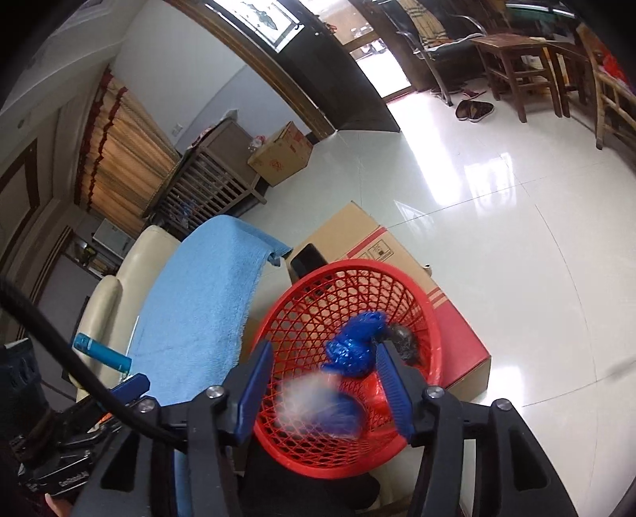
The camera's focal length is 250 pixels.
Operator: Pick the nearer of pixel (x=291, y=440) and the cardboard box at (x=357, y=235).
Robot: Pixel (x=291, y=440)
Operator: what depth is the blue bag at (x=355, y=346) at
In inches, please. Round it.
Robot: 12 in
